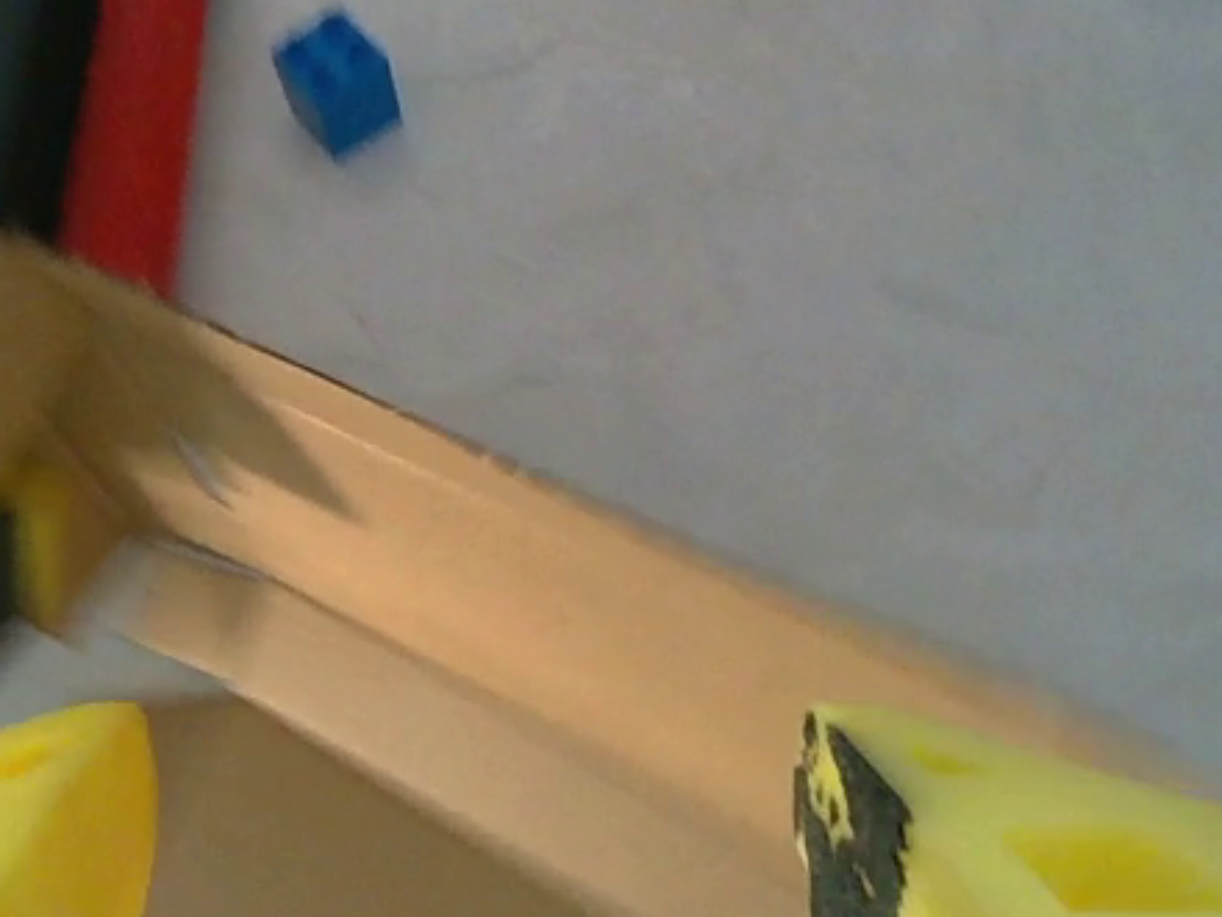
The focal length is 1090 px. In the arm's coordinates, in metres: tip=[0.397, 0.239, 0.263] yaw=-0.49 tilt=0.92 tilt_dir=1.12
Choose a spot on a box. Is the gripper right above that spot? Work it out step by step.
Box: at (509, 796)
Going straight down, the gripper lands at: (529, 850)
Gap right in the picture ≈ -0.005 m
Gap up in the picture ≈ 0.014 m
Picture right, in the arm's axes = (cos(yaw), sin(yaw)) = (cos(-0.49), sin(-0.49)) = (0.882, -0.471)
Picture up, in the arm's axes = (-sin(yaw), cos(yaw)) = (0.471, 0.882)
Move = gap right × picture right + gap up × picture up = -0.005 × (0.882, -0.471) + 0.014 × (0.471, 0.882) = (0.002, 0.015) m
New position = tip + move = (0.397, 0.239) + (0.002, 0.015) = (0.399, 0.254) m
Length of the move = √(0.002² + 0.015²) = 0.015 m
Lined up (within 0.02 m)? 0.015 < 0.02, so yes
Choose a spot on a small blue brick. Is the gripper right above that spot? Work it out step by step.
Small blue brick: at (337, 73)
Going straight down, the gripper lands at: (529, 850)
Gap right in the picture ≈ -0.058 m
Gap up in the picture ≈ 0.251 m
Picture right, in the arm's axes = (cos(yaw), sin(yaw)) = (cos(-0.49), sin(-0.49)) = (0.882, -0.471)
Picture up, in the arm's axes = (-sin(yaw), cos(yaw)) = (0.471, 0.882)
Move = gap right × picture right + gap up × picture up = -0.058 × (0.882, -0.471) + 0.251 × (0.471, 0.882) = (0.067, 0.249) m
New position = tip + move = (0.397, 0.239) + (0.067, 0.249) = (0.464, 0.488) m
Length of the move = √(0.067² + 0.249²) = 0.258 m
Lined up (within 0.02 m)? 0.258 ≥ 0.02, so no
